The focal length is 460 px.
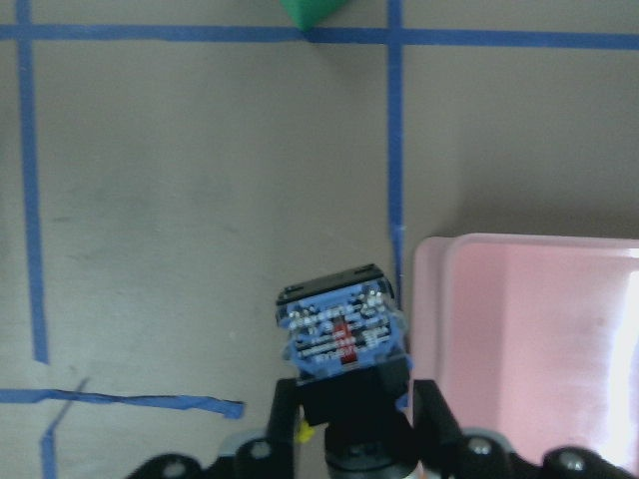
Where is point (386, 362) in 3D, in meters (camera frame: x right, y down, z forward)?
(0.019, 0.035, 0.134)

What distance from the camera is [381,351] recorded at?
134 mm

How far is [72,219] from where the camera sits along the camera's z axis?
304mm

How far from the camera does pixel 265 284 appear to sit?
308 millimetres

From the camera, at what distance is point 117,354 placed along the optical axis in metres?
0.311

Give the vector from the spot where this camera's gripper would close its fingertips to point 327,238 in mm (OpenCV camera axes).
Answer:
(-7, -60, 146)

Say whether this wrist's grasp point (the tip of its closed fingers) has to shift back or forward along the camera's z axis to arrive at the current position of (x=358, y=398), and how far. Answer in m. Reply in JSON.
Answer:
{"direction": "back", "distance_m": 0.025}

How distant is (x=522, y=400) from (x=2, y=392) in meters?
0.352

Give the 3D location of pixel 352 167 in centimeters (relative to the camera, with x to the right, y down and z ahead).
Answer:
(2.1, -4.9, 30.3)

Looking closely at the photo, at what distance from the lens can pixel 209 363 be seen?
31.2 cm

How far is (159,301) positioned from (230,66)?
6.34 inches

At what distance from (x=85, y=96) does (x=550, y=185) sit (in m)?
0.308

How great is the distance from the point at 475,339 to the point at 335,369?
0.655 ft

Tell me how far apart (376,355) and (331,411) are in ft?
0.070

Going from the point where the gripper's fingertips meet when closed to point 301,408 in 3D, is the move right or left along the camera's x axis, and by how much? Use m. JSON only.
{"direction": "left", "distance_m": 0.018}

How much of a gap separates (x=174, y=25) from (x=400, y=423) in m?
0.275

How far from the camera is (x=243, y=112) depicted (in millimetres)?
300

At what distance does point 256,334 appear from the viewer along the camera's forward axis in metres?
0.311

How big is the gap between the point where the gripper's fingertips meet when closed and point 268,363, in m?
0.161

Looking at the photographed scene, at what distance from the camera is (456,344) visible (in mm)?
307

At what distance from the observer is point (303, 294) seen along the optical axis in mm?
143

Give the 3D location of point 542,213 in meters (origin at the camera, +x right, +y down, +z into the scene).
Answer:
(0.146, -0.019, 0.306)
